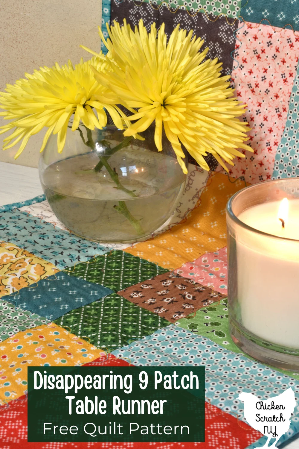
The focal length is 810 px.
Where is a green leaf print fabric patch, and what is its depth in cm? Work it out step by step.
Position in the image: (111, 322)
Endpoints: (54, 322), (169, 323)
Apparent span = sqrt((169 - 54)^2 + (323 - 322)^2) = 115 px
Real span ≈ 7.9 cm
Depth = focal length * real span / apparent span = 810 * 7.9 / 115 = 55.6 cm
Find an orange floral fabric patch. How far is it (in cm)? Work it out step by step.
Position in the image: (194, 228)
Endpoints: (156, 263), (243, 181)
Apparent span = sqrt((243 - 156)^2 + (263 - 181)^2) = 120 px
Real span ≈ 10.2 cm
Depth = focal length * real span / apparent span = 810 * 10.2 / 120 = 68.8 cm
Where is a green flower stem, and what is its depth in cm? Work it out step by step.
Position in the image: (116, 181)
Endpoints: (87, 128), (140, 235)
Apparent span = sqrt((140 - 87)^2 + (235 - 128)^2) = 119 px
Real span ≈ 9.5 cm
Depth = focal length * real span / apparent span = 810 * 9.5 / 119 = 64.7 cm
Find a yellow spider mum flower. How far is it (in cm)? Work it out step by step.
Position in the image: (174, 92)
Endpoints: (100, 30), (244, 156)
Apparent span = sqrt((244 - 100)^2 + (156 - 30)^2) = 191 px
Real span ≈ 14.1 cm
Depth = focal length * real span / apparent span = 810 * 14.1 / 191 = 59.8 cm
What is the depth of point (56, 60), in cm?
79.4
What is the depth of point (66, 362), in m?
0.52
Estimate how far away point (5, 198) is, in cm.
75.9
